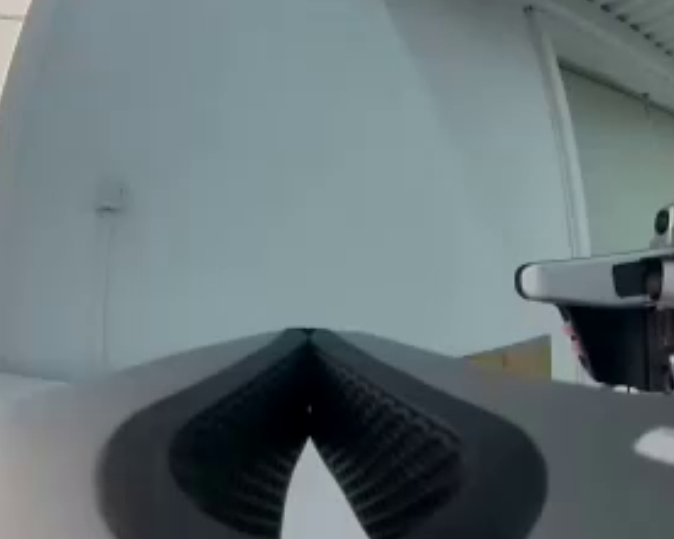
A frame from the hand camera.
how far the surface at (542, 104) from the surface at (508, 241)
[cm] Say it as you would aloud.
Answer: eighty centimetres
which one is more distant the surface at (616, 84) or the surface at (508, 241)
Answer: the surface at (616, 84)
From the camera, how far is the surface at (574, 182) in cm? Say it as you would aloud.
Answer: one hundred sixty-four centimetres
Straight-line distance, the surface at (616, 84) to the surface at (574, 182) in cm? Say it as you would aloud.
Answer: one hundred fifty-two centimetres
